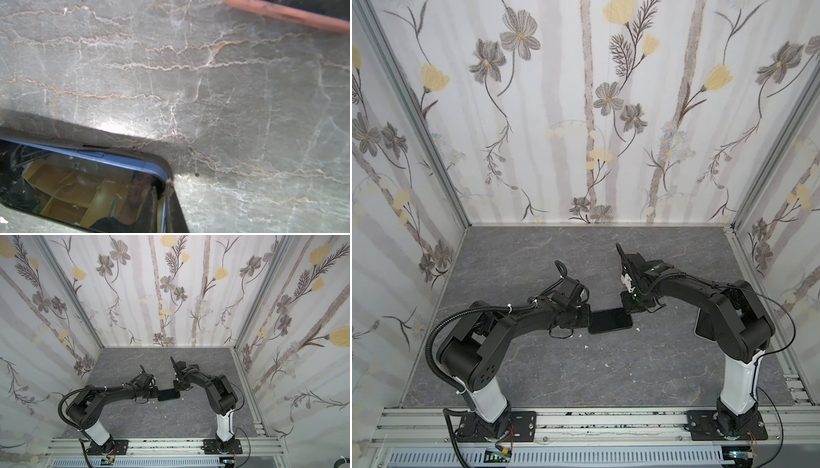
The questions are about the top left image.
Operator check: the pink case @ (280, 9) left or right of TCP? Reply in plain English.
Right, I think.
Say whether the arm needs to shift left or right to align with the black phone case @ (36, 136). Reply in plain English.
Left, no doubt.
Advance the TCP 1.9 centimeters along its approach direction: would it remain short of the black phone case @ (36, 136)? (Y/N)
Y
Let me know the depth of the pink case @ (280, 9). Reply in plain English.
I'd estimate 6.6 centimeters.
